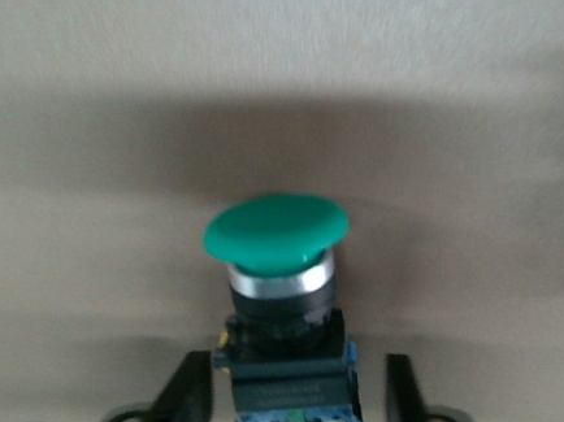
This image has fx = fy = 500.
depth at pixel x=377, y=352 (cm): 16.5
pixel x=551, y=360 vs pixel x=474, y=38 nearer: pixel x=474, y=38
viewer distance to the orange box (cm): Not in frame
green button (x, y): x=282, y=327
